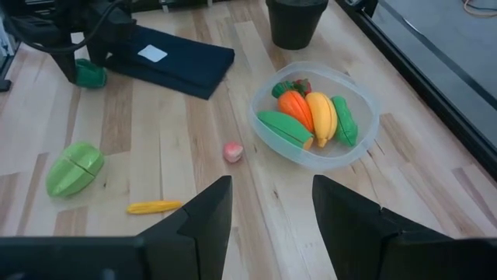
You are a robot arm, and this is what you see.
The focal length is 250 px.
Would it be wrong to say the gripper is to the right of the yellow banana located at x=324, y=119 in the wrist camera image? yes
If the gripper moved a little to the right in this view, would it get closer to the yellow banana? yes
